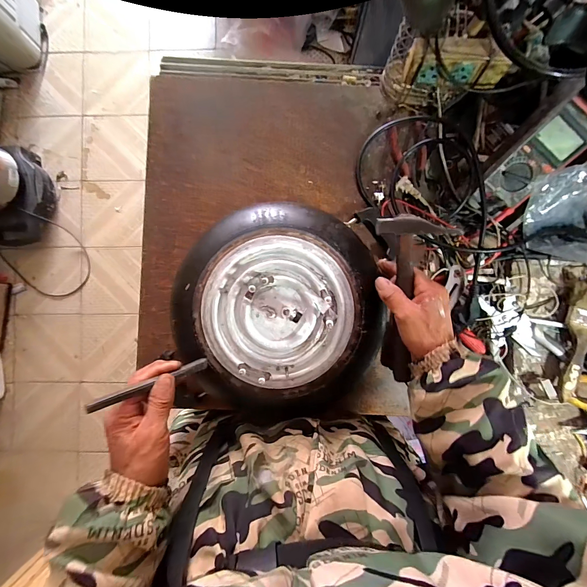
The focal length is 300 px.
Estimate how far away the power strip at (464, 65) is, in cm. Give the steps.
Endpoints: (404, 63), (512, 64)
Physical size ≈ 15.8 cm
Size in the image = √((512 − 404)² + (64 − 63)²) = 108 px
Distance from the camera = focal length × physical size ÷ size in the image = 300 × 15.8 ÷ 108 = 43.9 cm
